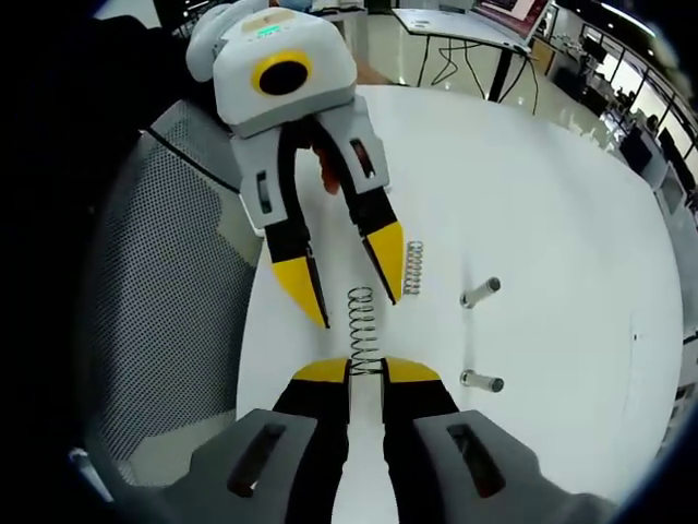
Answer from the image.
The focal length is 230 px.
Q: Please determine whether the spot at x=256, y=176 is closer to the camera than the spot at x=341, y=207.
A: yes
Q: Kindly provide the distance between the spot at x=446, y=290 and the spot at x=298, y=185. In inches, please. Roughly is fine. Just the number.
A: 8
Q: how far is it the spot at x=461, y=108 to the spot at x=341, y=207
In inches, please. Roughly is fine. Just the number.
A: 12
Q: How far does the spot at x=465, y=144 lie from the point of view of this shot? In inches, please. Roughly is fine. Just the number.
A: 11
Q: Tell me the distance from the camera to the spot at x=461, y=108. In inches, please. Roughly is fine. Just the number.
A: 13
Q: Range to the spot at x=446, y=290? In inches, please. Roughly is fine. Just the number.
A: 8
